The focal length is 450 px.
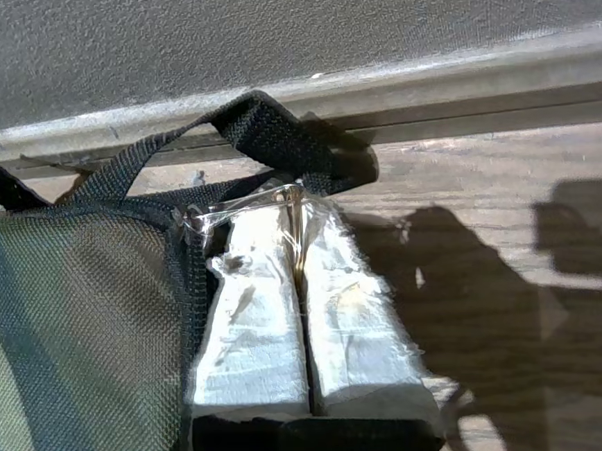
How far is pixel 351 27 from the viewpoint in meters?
0.166

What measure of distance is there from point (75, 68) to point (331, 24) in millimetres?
116

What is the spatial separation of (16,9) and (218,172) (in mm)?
166

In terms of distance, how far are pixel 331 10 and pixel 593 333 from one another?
0.198 metres

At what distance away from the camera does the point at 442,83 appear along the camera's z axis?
196 mm

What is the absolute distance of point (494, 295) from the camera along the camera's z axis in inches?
9.78

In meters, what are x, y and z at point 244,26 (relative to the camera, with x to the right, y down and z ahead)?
(-0.021, -0.073, 0.164)

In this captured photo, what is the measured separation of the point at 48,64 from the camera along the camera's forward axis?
0.616ft

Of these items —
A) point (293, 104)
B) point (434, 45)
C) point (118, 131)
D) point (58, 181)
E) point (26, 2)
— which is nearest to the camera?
point (26, 2)

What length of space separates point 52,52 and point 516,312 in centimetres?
25.4

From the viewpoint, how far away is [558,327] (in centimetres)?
23.7

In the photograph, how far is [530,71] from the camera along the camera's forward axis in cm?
18.7

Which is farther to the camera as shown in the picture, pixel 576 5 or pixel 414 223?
pixel 414 223

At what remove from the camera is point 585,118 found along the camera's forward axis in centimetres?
23.2

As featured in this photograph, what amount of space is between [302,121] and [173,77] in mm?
67

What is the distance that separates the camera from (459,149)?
258 millimetres

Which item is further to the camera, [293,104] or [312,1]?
[293,104]

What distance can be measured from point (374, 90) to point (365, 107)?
0.033ft

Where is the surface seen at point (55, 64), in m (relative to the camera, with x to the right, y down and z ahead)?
(-0.109, -0.072, 0.188)

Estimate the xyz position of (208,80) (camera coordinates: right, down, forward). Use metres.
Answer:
(-0.044, -0.068, 0.208)

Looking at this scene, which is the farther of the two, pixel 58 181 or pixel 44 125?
pixel 58 181

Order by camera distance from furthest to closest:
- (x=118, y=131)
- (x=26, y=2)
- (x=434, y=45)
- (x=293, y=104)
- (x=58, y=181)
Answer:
(x=58, y=181) > (x=118, y=131) > (x=293, y=104) > (x=434, y=45) > (x=26, y=2)

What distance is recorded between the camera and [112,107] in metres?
0.241
